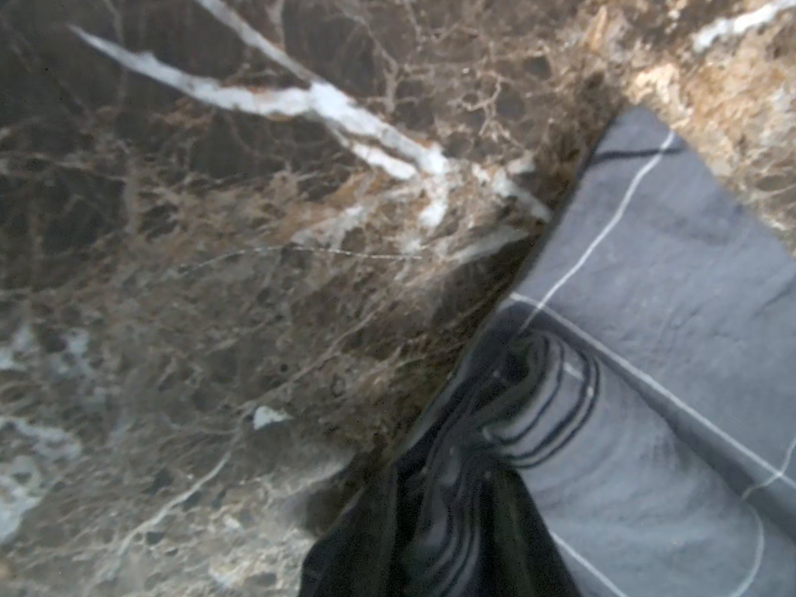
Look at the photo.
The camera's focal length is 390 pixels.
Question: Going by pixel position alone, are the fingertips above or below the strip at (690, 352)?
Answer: below

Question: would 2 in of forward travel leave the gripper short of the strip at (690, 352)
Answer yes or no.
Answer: no

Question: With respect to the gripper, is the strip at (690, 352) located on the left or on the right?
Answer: right

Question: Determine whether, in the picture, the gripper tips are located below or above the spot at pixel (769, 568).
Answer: above

